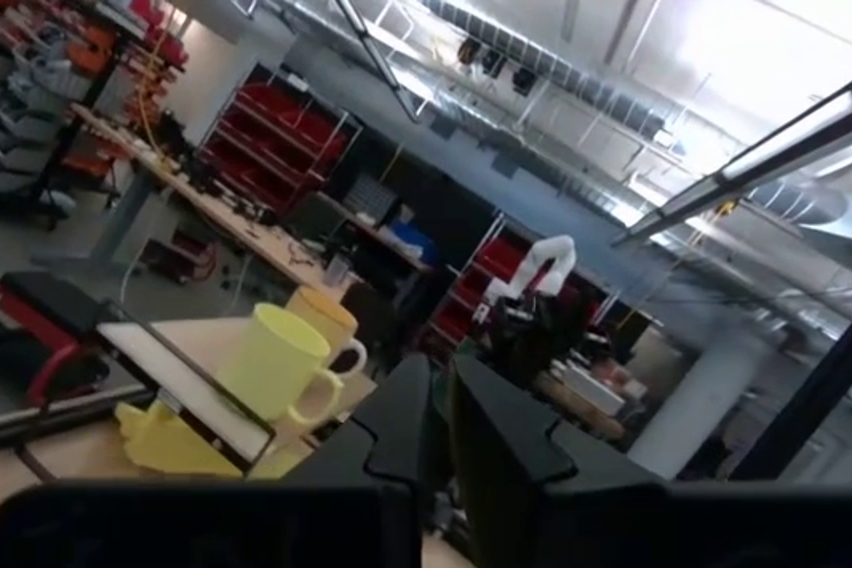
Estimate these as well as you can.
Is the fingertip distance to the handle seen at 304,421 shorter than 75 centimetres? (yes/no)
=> yes
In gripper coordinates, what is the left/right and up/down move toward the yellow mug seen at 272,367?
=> left by 12.8 centimetres, down by 17.2 centimetres
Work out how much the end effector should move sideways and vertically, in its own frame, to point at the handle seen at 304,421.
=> left by 10.4 centimetres, down by 23.6 centimetres
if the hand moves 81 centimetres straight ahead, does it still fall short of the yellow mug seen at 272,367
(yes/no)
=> no
